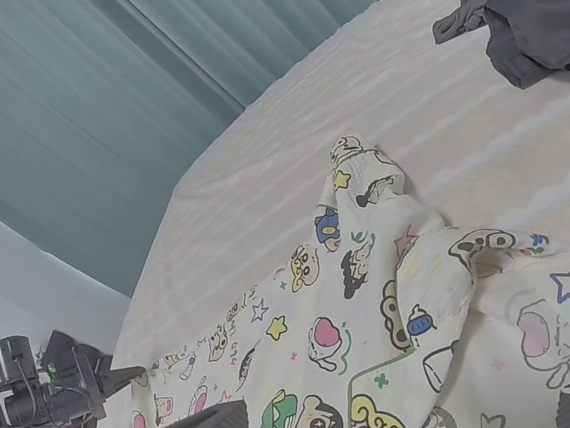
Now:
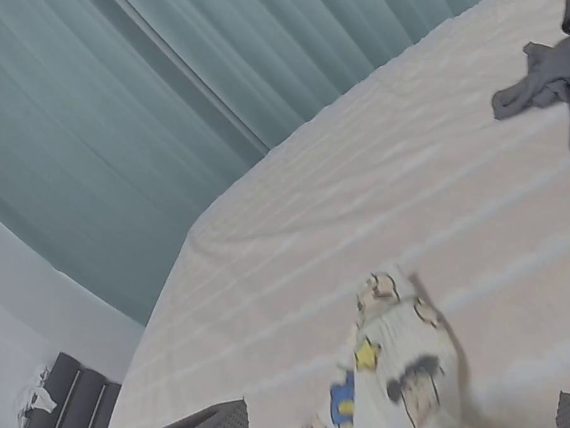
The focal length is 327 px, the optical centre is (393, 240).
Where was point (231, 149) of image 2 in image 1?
[208, 111]
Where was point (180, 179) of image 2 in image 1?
[160, 144]
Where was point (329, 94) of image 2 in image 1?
[296, 49]
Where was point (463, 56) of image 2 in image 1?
[417, 4]
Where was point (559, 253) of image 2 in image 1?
[470, 110]
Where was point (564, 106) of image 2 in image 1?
[486, 26]
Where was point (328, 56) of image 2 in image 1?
[298, 17]
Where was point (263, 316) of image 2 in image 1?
[253, 215]
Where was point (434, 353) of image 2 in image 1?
[388, 175]
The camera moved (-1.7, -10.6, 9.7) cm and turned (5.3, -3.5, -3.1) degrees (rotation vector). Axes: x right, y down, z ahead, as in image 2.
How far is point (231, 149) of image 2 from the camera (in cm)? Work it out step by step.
Match in image 1: (208, 111)
Lens distortion: too large to triangulate
Estimated depth ≈ 136.1 cm
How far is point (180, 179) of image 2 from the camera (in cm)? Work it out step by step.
Match in image 1: (160, 144)
Lens distortion: too large to triangulate
Estimated depth ≈ 140.1 cm
